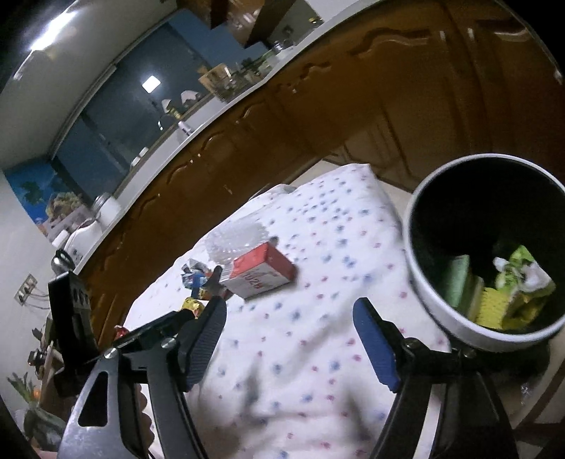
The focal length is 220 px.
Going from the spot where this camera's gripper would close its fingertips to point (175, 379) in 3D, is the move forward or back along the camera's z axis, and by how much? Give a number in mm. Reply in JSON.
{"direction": "back", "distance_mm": 73}

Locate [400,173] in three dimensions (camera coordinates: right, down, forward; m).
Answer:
(0.484, -0.293, 0.794)

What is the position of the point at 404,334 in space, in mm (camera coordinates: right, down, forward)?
(90, 70, 137)

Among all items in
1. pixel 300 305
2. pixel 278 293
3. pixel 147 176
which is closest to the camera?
pixel 300 305

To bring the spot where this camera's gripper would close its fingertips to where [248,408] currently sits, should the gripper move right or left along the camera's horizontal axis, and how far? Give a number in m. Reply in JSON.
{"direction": "left", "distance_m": 0.038}

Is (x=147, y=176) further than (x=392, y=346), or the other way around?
(x=147, y=176)

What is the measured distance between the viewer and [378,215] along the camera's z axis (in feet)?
0.768

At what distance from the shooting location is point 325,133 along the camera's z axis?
114.5cm

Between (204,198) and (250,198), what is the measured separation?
0.343 metres

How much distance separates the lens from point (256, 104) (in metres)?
1.288

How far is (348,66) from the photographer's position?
1.714 ft

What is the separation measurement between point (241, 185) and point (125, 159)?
1436mm

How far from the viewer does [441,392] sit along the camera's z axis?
9.0cm

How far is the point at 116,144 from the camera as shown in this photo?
5.198 ft

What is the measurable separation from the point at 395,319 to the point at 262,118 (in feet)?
5.058

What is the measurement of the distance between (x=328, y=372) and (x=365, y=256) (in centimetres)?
11.8

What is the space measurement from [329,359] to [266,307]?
0.352 ft

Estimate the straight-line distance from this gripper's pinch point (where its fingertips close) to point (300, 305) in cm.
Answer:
10.1

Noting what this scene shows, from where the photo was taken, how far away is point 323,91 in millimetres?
789

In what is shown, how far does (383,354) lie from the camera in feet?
0.241

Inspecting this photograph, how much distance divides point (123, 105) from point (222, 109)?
1.360m

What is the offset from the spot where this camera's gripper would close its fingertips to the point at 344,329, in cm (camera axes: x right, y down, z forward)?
(5.0, 4.0, 4.7)

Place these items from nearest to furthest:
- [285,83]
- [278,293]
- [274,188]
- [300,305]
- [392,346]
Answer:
1. [392,346]
2. [300,305]
3. [278,293]
4. [274,188]
5. [285,83]

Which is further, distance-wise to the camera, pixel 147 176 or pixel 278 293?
pixel 147 176

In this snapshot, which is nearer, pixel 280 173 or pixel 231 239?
pixel 231 239

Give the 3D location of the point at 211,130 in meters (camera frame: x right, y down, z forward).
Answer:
(-0.518, -0.773, 1.293)

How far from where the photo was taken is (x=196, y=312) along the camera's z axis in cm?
27.7
